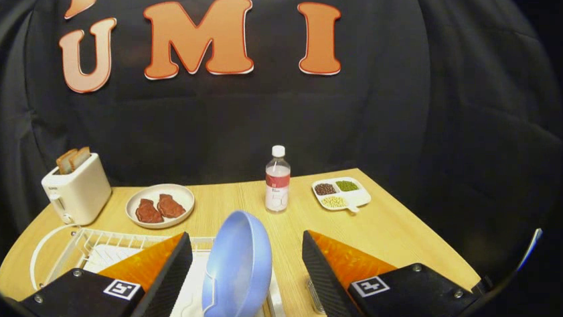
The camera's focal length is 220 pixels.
Between the spot at column 275, row 285 and the white toaster at pixel column 77, row 189, how far is it? No need to be exact. Tell me briefly. Answer: About 19 inches, straight-line.
What's the z-distance of the spot at column 142, row 65 from the camera? No need to be exact. Tell me briefly. Answer: The depth is 20 inches.
How far back from the lens is the white toaster at pixel column 77, row 189? No need to be exact. Tell me briefly. Answer: Roughly 13 inches from the viewpoint.
Determine whether the spot at column 275, row 285 is positioned at a distance of less than 8.5 inches from the camera. Answer: no
Compute the norm of the vector from the spot at column 320, row 41 to the spot at column 348, row 251. No need to be exact. Tell me briefly. Answer: Approximately 28 inches.
Range to the spot at column 320, row 41? No need to be exact. Tell me briefly. Answer: The camera is 24 inches from the spot at column 320, row 41.
